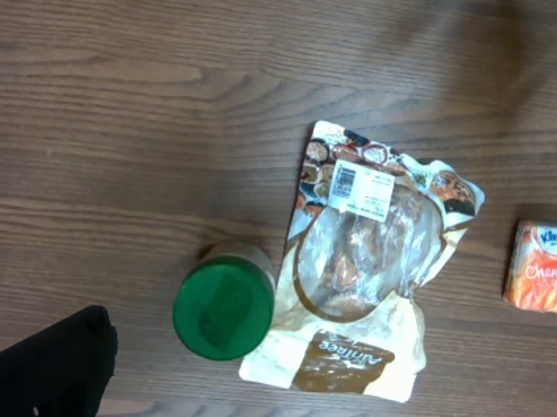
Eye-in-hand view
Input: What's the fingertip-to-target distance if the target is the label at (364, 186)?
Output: around 24.8cm
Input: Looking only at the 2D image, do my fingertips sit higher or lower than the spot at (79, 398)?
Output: higher
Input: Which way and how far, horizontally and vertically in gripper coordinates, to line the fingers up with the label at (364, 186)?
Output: right: 3.0cm; down: 8.1cm
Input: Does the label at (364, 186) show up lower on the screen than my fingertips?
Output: no
